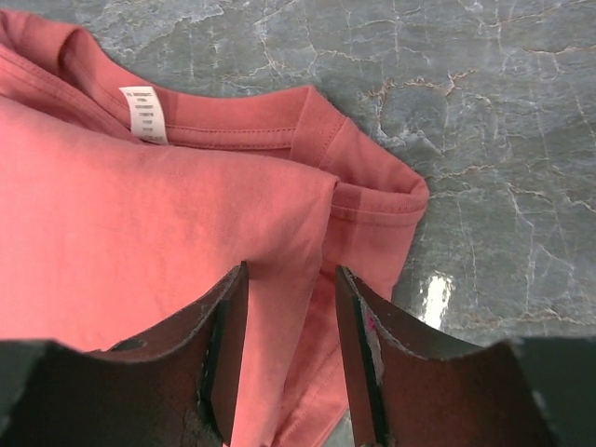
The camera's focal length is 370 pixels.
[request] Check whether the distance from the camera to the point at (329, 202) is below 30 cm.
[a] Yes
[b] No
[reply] [a]
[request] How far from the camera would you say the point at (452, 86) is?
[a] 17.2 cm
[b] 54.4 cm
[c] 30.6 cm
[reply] [a]
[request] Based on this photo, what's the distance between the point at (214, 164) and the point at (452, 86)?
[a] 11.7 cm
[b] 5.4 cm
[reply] [a]
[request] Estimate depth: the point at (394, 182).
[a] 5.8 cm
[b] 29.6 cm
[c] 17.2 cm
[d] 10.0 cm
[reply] [c]
